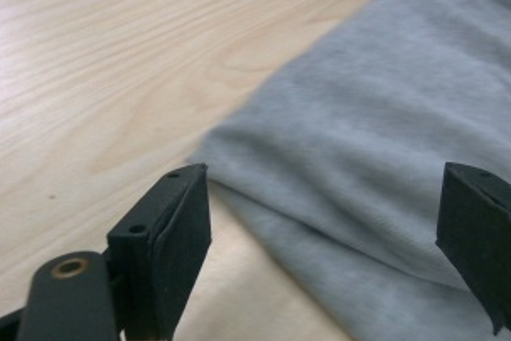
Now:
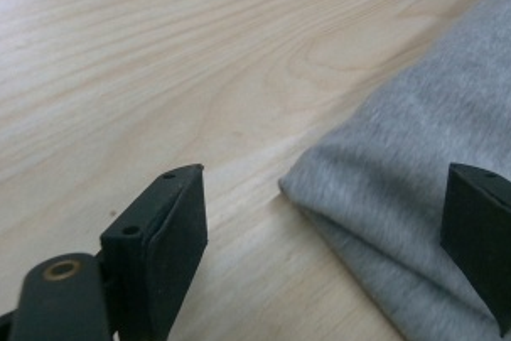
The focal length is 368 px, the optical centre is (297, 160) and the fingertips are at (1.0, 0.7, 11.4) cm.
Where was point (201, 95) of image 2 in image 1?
[129, 101]
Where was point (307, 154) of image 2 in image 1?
[205, 135]
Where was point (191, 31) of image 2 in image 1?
[123, 51]
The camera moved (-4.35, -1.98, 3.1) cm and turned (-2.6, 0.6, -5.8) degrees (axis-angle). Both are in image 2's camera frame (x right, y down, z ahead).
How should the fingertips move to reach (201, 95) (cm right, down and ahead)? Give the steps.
Same point in image 1: (129, 101)
Lens distortion: small
Without the rotation = (129, 101) rotated by (2.6, -0.6, 5.8) degrees = (130, 66)
Parallax in x = 130 - 201 = -71 px
Pixels from centre = 130 - 297 = -167 px
Depth = (focal length * move right - pixels from centre * move ahead) / parallax = (368 * (-4.35) - (-167) * 3.1) / (-71) = (-1600.8 - (-517.7)) / (-71) = -1083.1 / (-71) = 15.3 cm
Right of the camera = (x - centre x) * depth / focal length = (201 - 297) * 15.3 / 368 = -4.0 cm
Down from the camera = (y - centre y) * depth / focal length = (95 - 160) * 15.3 / 368 = -2.7 cm
Offset = (right, down, depth) - fingertips = (-4.0, -2.7, 15.3) - (1.0, 0.7, 11.4) = (-5.0, -3.4, 3.9) cm
If I closed now, would that point be between the fingertips? no
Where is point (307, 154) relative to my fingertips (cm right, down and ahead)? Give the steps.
Same point in image 1: (205, 135)
Lens distortion: small
Without the rotation = (205, 135) rotated by (2.6, -0.6, 5.8) degrees = (204, 109)
Parallax in x = 204 - 307 = -103 px
Pixels from centre = 204 - 297 = -93 px
Depth = (focal length * move right - pixels from centre * move ahead) / parallax = (368 * (-4.35) - (-93) * 3.1) / (-103) = (-1600.8 - (-288.3)) / (-103) = -1312.5 / (-103) = 12.7 cm
Right of the camera = (x - centre x) * depth / focal length = (307 - 297) * 12.7 / 368 = 0.3 cm
Down from the camera = (y - centre y) * depth / focal length = (154 - 160) * 12.7 / 368 = -0.2 cm
Offset = (right, down, depth) - fingertips = (0.3, -0.2, 12.7) - (1.0, 0.7, 11.4) = (-0.7, -0.9, 1.3) cm
If I closed now, would that point be between the fingertips? no
